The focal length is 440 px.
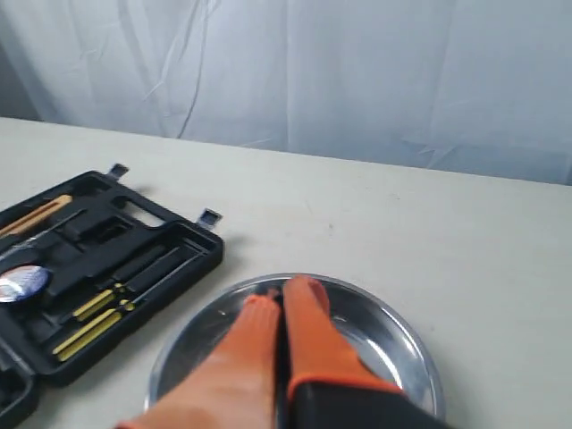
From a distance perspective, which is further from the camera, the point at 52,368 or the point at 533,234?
the point at 533,234

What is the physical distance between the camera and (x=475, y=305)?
1.538 ft

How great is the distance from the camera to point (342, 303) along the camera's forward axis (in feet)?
1.451

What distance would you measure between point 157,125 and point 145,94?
0.063 m

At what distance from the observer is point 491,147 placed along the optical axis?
71.9 centimetres

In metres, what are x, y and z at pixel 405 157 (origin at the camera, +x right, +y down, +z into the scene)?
(0.209, -0.066, 0.767)

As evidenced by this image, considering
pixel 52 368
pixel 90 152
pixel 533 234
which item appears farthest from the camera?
pixel 90 152

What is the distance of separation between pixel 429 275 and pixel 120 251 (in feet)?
1.154

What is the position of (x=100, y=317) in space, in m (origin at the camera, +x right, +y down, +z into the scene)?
(-0.177, 0.117, 0.428)

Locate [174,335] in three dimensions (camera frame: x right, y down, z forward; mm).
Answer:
(-98, 124, 393)

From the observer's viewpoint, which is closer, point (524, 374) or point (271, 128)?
point (524, 374)

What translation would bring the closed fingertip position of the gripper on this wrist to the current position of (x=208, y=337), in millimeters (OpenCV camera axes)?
(-72, 103, 300)

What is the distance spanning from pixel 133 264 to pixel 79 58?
0.533 metres

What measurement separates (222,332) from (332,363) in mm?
374

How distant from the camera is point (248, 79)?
2.507 feet

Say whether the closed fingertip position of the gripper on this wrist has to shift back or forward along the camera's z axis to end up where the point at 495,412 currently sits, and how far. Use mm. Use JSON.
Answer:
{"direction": "forward", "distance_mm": 254}

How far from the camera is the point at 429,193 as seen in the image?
640 millimetres

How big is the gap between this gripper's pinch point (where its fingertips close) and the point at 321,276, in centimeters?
34.3

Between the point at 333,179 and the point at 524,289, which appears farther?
the point at 333,179

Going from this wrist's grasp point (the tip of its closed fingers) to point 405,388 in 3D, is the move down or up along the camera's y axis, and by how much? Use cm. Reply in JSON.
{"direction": "down", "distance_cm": 13.4}

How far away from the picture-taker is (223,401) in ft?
0.214

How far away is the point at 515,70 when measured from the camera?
644mm

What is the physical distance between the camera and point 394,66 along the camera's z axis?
2.259 ft

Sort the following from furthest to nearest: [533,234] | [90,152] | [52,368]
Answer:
[90,152]
[533,234]
[52,368]

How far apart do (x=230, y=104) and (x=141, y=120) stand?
19.9 cm

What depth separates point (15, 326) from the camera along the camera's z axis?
0.416 metres

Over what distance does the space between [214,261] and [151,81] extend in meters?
0.459
